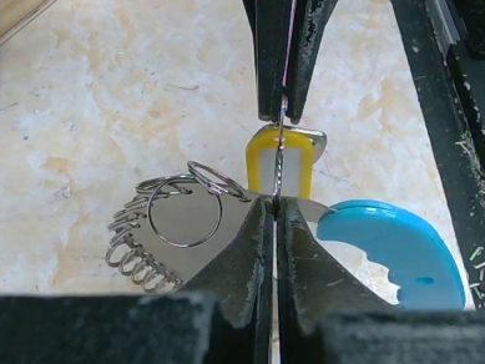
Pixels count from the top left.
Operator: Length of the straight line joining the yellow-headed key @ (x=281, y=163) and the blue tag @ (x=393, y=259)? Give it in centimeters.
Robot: roughly 5.5 cm
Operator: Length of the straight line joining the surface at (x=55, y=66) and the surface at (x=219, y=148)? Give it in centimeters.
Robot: roughly 16.7 cm
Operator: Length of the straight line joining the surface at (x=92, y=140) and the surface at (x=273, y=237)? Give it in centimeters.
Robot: roughly 28.7 cm
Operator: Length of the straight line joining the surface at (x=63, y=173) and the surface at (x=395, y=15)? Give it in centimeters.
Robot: roughly 32.7 cm
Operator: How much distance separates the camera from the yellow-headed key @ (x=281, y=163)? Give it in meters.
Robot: Somewhere near 0.152 m.
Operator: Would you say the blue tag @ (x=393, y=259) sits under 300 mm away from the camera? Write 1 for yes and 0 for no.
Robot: 1
